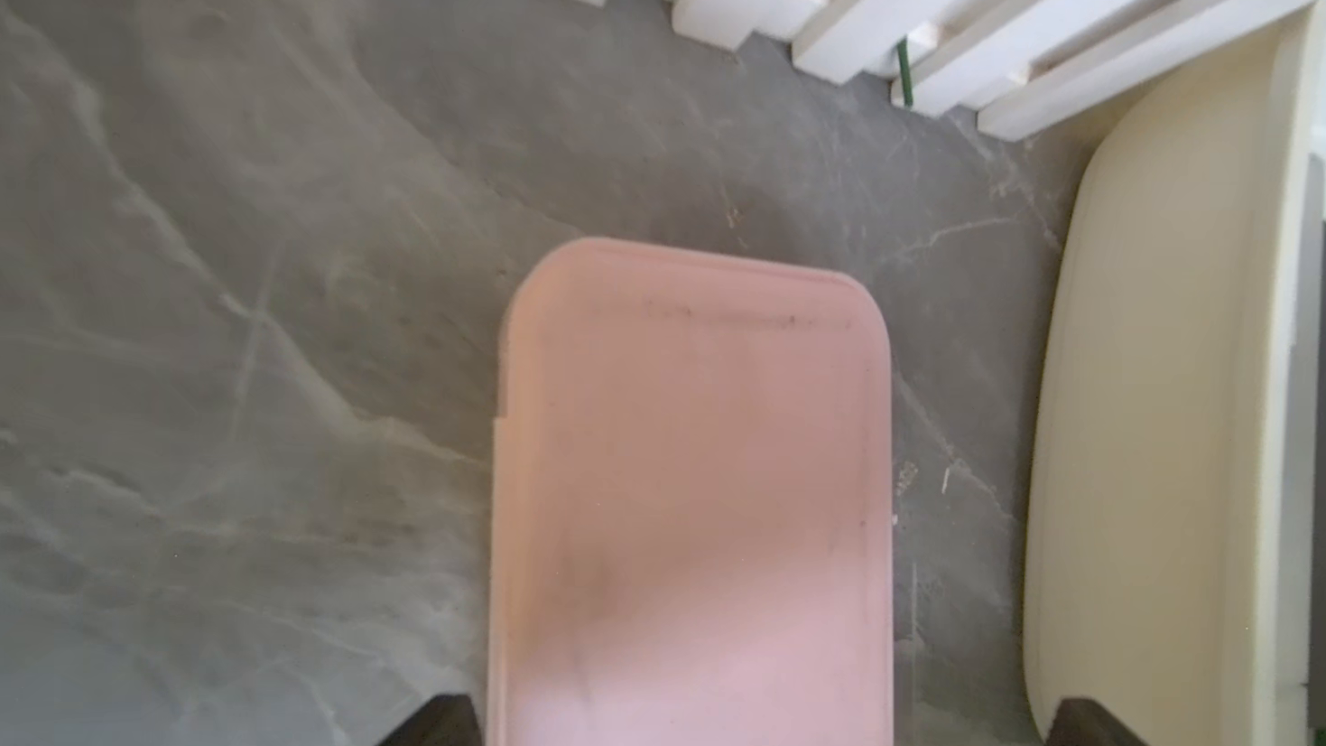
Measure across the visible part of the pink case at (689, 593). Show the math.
Real span ≈ 8.9 cm
Edge pixels: (491, 592), (890, 595)
Span in pixels = √((890 - 491)² + (595 - 592)²) = 399 px
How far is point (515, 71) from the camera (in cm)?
13.8
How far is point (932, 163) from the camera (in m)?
0.195
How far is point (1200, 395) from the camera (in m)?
0.150
